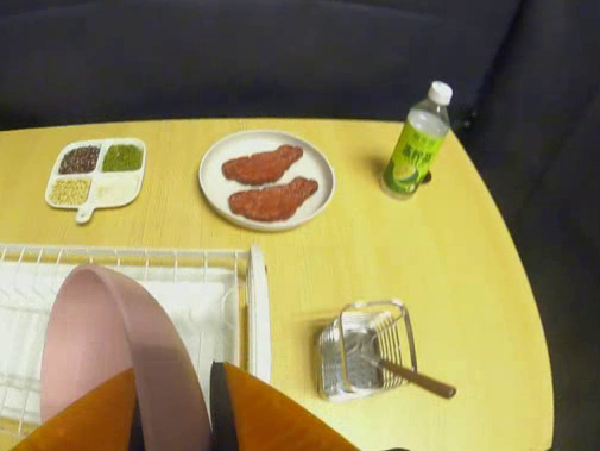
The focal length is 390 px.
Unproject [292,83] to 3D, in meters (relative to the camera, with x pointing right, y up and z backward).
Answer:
(-0.001, 0.297, -0.680)

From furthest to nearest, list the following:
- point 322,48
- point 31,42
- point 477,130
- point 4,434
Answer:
point 477,130
point 322,48
point 31,42
point 4,434

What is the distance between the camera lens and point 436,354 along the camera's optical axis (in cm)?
44.0

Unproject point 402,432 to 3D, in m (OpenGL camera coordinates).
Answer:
(0.133, -0.259, -0.371)

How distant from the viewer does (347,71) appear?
683 mm

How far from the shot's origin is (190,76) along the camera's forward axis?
61.1cm

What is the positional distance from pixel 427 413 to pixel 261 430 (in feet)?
1.255

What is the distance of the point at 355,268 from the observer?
50.1cm

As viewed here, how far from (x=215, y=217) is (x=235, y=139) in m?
0.160

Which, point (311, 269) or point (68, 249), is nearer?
point (68, 249)

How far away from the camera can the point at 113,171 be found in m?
0.521

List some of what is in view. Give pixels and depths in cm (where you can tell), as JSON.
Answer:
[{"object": "spoon", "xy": [414, 379], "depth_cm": 31.7}, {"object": "small wire basket", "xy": [359, 348]}, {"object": "wooden table", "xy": [430, 245], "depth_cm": 54.5}, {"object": "pink plate", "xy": [109, 331]}, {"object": "green bottle", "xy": [416, 141], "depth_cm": 49.9}, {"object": "white plate", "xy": [266, 179], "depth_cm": 55.6}]

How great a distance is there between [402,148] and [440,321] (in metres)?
0.267

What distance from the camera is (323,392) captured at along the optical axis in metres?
0.377

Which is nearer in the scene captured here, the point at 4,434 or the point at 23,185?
the point at 4,434

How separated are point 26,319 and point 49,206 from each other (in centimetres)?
20.5

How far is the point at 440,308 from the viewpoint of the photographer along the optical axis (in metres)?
0.483

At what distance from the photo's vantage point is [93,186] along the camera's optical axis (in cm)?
49.9
